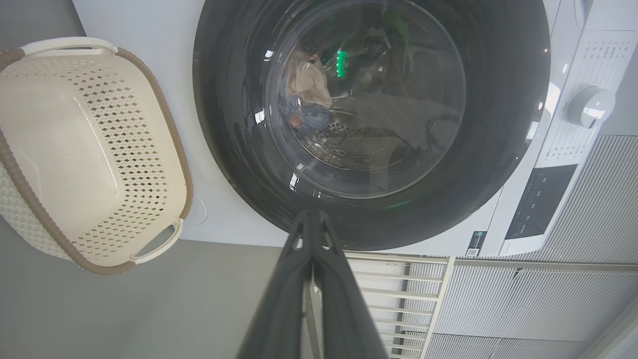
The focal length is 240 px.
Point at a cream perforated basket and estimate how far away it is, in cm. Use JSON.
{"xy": [164, 120], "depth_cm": 40.1}
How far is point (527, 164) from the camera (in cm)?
34.8
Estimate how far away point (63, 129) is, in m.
0.360
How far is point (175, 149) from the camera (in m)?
0.422
